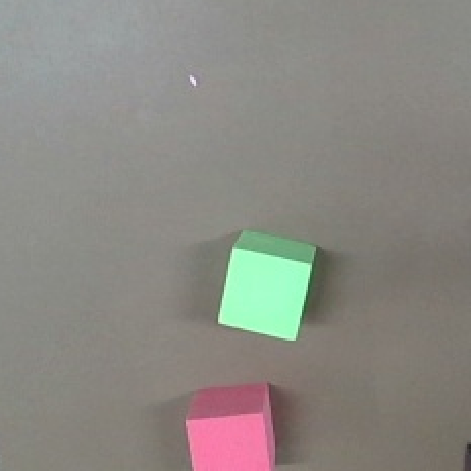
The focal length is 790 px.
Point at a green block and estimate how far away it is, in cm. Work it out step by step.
Position in the image: (268, 278)
Edges: (256, 331), (277, 237)
Apparent span = sqrt((277 - 256)**2 + (331 - 237)**2) = 96 px
Real span ~ 7.3 cm
Depth = focal length * real span / apparent span = 790 * 7.3 / 96 = 60.1 cm
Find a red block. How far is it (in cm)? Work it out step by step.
Position in the image: (227, 427)
Edges: (187, 441), (273, 433)
Apparent span = sqrt((273 - 187)**2 + (441 - 433)**2) = 86 px
Real span ~ 6.6 cm
Depth = focal length * real span / apparent span = 790 * 6.6 / 86 = 60.6 cm
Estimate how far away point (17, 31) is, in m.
0.615
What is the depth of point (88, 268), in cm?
64.5
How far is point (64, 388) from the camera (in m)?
0.662
